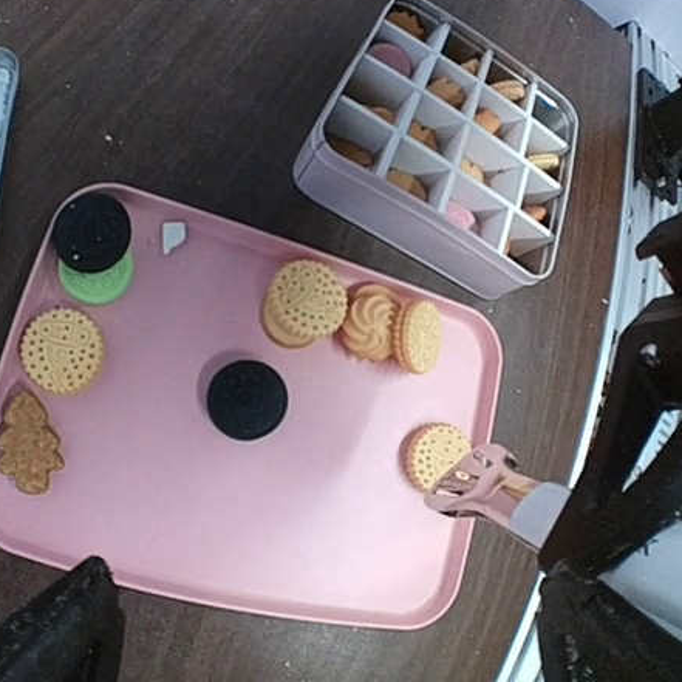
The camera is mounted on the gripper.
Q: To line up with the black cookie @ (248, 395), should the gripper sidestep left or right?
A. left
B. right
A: A.
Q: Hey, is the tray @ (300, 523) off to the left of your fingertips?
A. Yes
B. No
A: A.
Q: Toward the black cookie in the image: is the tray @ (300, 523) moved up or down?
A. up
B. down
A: A.
